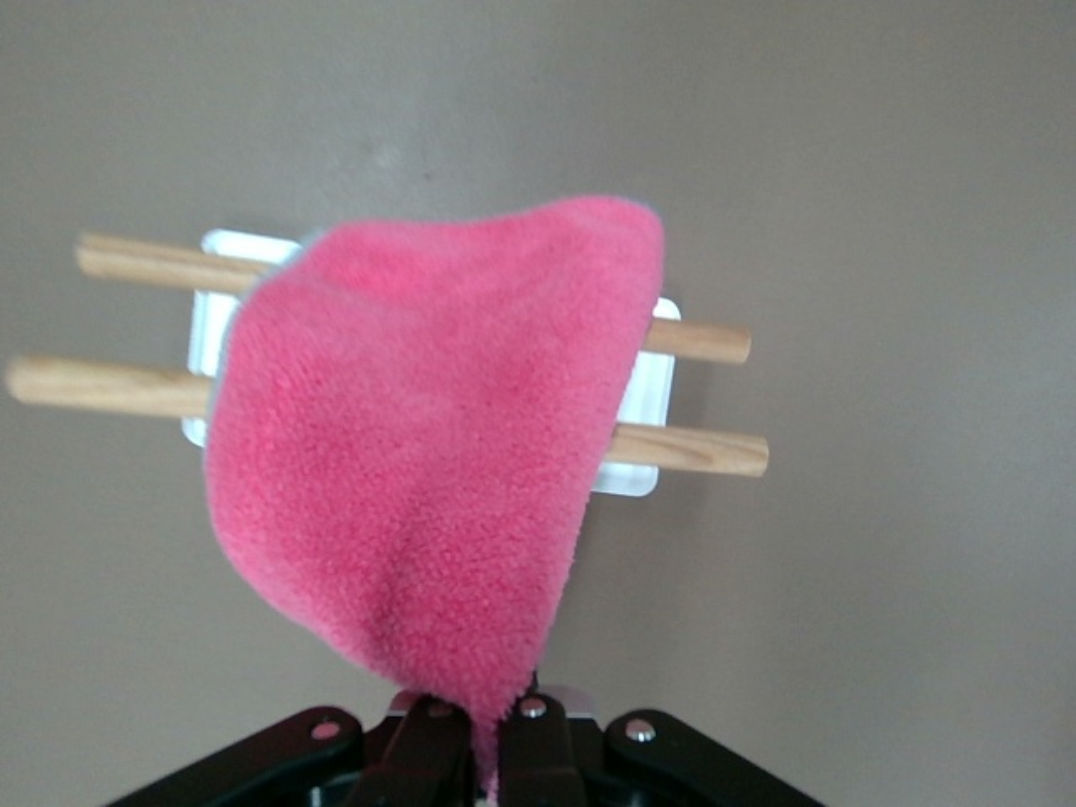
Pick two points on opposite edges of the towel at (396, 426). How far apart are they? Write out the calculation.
Actual size ≈ 9.3 cm
Opposite edges: (224, 372), (590, 488)
Size in pixels = sqrt((590 - 224)^2 + (488 - 372)^2) = 384 px
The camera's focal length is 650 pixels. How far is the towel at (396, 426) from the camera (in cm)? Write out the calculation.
Depth = focal length * actual size / size in pixels = 650 * 9.3 / 384 = 15.7 cm
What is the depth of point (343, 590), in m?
0.140
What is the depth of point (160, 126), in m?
0.315
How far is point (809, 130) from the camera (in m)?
0.354
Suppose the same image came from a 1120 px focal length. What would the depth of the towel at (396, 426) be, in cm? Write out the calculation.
Depth = focal length * actual size / size in pixels = 1120 * 9.3 / 384 = 27.1 cm
